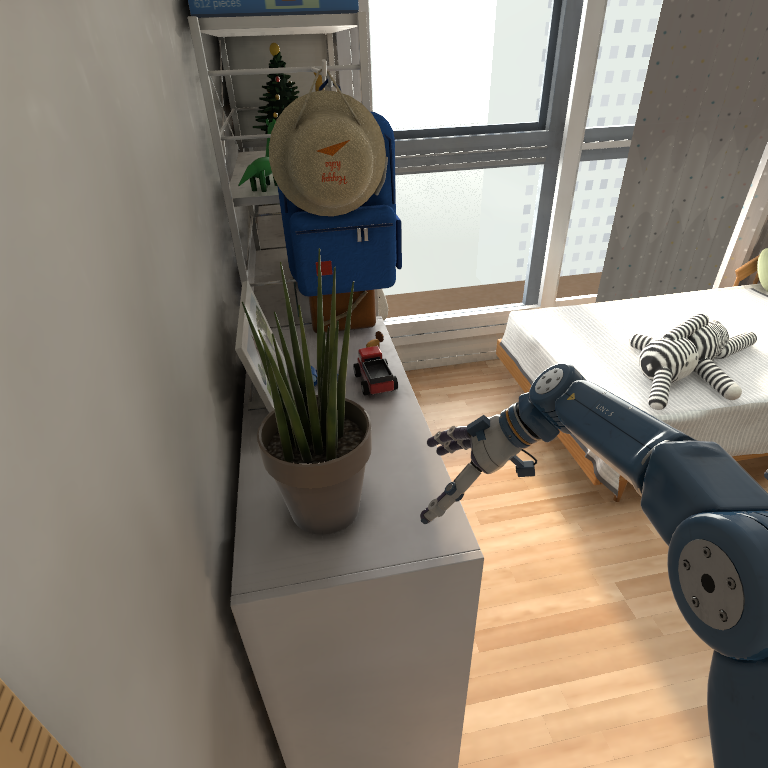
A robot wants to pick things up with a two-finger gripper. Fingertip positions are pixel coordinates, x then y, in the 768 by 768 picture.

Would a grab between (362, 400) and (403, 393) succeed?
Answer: No

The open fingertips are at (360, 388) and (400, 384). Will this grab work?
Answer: Yes

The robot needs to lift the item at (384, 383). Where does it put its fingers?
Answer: [[360, 391], [401, 386]]

